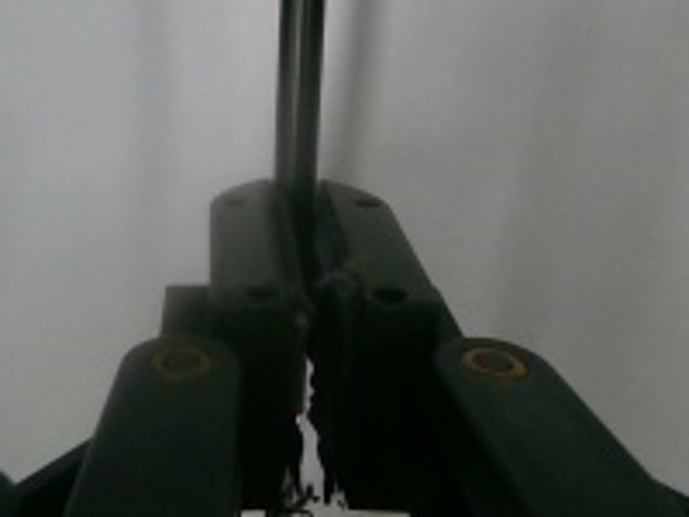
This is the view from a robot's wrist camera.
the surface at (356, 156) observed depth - 15 centimeters.
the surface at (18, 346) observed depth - 15 centimeters.
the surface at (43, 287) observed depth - 14 centimeters.
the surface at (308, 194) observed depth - 11 centimeters.
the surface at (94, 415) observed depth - 15 centimeters.
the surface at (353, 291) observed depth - 8 centimeters.
